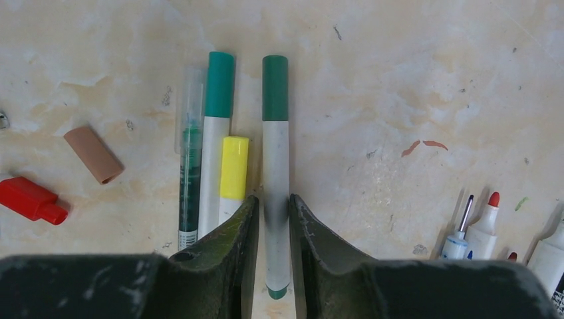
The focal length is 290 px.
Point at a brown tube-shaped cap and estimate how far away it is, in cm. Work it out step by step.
Location: (102, 164)
Edges: (74, 129), (114, 178)
Span in the image = √((114 - 74)² + (178 - 129)²) = 63 px
Physical span ≈ 3.2 cm
Distance = focal length · physical span / span in the image = 290 · 3.2 / 63 = 14.7 cm
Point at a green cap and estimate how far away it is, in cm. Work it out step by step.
Location: (275, 62)
Edges: (275, 55), (275, 120)
Span in the image = 120 - 55 = 65 px
Physical span ≈ 3.0 cm
Distance = focal length · physical span / span in the image = 290 · 3.0 / 65 = 13.4 cm
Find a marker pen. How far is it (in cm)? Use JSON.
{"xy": [222, 60], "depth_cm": 13.5}
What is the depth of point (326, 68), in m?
0.141
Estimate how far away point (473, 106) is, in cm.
13.9
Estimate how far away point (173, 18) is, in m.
0.142
